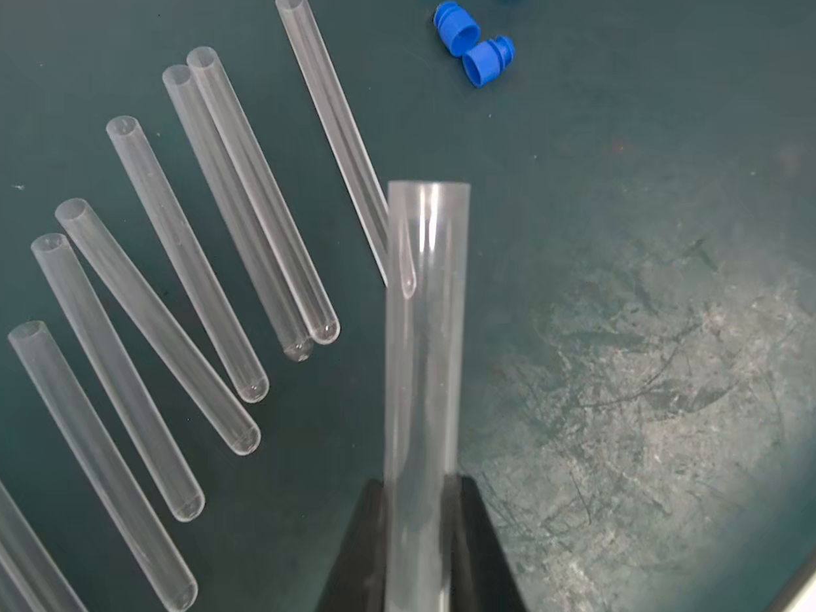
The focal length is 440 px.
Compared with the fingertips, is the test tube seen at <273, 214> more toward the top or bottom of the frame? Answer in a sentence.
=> The test tube seen at <273, 214> is closer to the top edge than the fingertips.
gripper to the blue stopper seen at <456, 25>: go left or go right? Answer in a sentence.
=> The lateral correction needed for the blue stopper seen at <456, 25> is to the right.
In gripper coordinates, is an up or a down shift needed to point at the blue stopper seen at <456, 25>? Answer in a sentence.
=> For pointing at the blue stopper seen at <456, 25>, the required vertical shift in the end effector's frame is up.
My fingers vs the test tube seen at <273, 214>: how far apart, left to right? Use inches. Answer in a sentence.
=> Lining my fingers up with the test tube seen at <273, 214> takes a sideways move of 3 in to the left.
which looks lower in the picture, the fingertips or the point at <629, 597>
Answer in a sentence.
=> In the picture, the point at <629, 597> appears lower than the fingertips.
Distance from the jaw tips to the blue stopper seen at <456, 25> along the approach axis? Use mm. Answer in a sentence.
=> In the pointing direction, the distance still to close between the jaws and the blue stopper seen at <456, 25> is 157 mm.
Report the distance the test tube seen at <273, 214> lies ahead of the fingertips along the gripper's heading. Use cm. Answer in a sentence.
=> Measured along the approach axis, the fingertips are short of the test tube seen at <273, 214> by 13 cm.
